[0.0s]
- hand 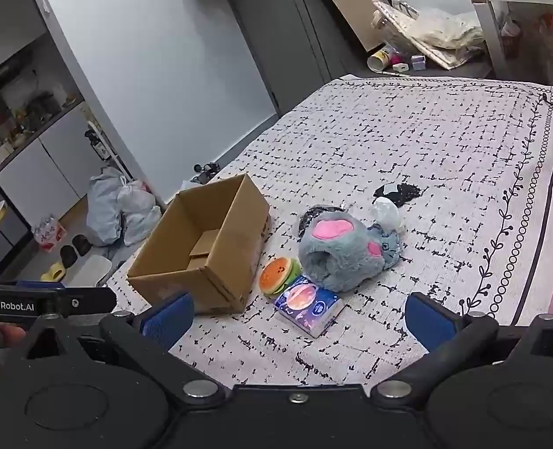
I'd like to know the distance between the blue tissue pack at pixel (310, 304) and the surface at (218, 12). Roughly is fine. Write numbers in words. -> One hundred seventy-eight centimetres
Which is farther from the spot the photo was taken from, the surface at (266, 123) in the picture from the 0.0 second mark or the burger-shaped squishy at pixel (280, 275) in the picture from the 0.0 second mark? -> The surface at (266, 123) in the picture from the 0.0 second mark
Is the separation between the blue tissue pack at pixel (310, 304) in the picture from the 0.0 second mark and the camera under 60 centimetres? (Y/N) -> Y
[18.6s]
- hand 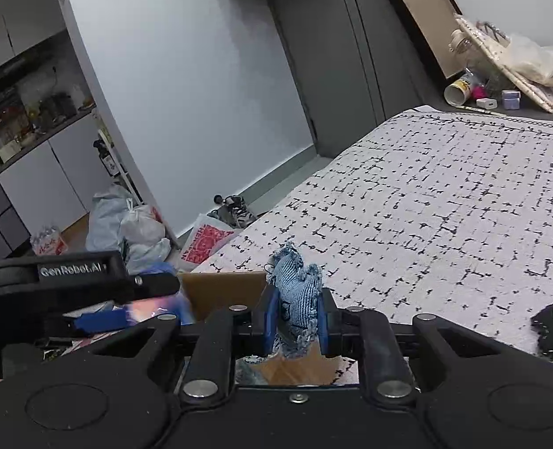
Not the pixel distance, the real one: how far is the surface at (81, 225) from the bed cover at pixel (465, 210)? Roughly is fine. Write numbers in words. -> Two hundred forty-eight centimetres
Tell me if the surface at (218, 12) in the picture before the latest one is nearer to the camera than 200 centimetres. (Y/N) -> Y
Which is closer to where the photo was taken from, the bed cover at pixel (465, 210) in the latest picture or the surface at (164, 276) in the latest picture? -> The surface at (164, 276) in the latest picture
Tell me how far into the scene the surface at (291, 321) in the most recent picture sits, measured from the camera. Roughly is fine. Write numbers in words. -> Thirteen centimetres
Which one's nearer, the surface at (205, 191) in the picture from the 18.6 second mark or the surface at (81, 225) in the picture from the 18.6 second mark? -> The surface at (205, 191) in the picture from the 18.6 second mark
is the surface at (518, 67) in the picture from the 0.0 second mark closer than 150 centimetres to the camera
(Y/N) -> Y
